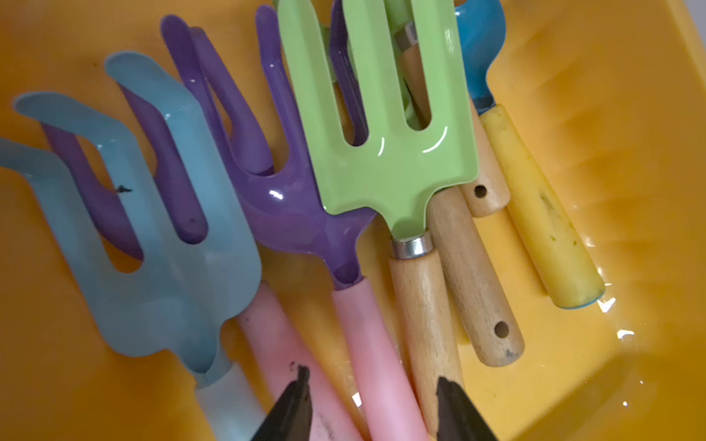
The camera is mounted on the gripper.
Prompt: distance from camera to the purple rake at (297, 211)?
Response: 0.141 meters

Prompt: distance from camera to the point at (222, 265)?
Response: 0.130 meters

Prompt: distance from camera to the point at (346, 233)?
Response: 0.144 meters

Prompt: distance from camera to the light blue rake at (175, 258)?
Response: 0.129 meters

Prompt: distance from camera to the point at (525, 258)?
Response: 0.173 meters

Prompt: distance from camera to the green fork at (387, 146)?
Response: 0.133 meters

